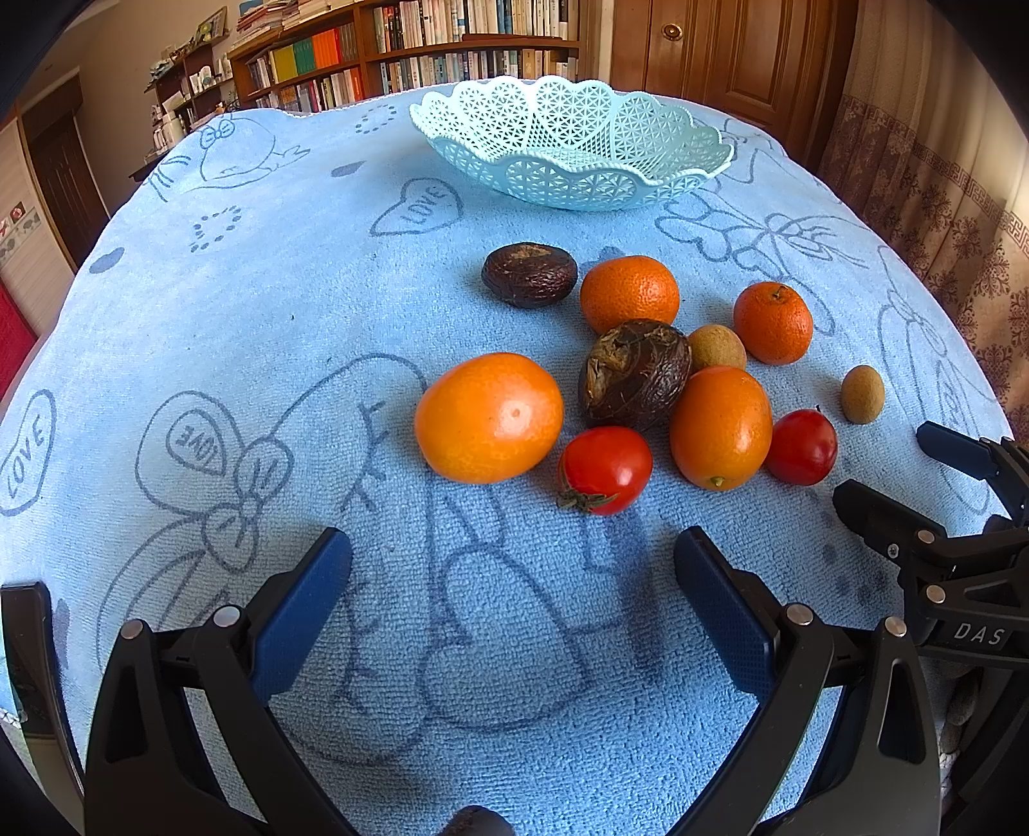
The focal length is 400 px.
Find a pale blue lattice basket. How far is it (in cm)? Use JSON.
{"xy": [579, 180], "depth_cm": 16.0}
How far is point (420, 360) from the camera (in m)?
0.15
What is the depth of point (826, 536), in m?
0.10
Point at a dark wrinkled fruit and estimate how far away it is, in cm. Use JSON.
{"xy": [633, 373], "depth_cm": 11.4}
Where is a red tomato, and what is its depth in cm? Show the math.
Position in the image: (604, 469)
Opposite edges: (605, 427), (605, 516)
Apparent span = 516 - 427 = 89 px
Real span ~ 2.5 cm
Depth = focal length * real span / apparent span = 400 * 2.5 / 89 = 11.2 cm
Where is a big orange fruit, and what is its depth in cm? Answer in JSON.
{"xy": [489, 418], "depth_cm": 10.3}
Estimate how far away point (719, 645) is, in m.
0.07
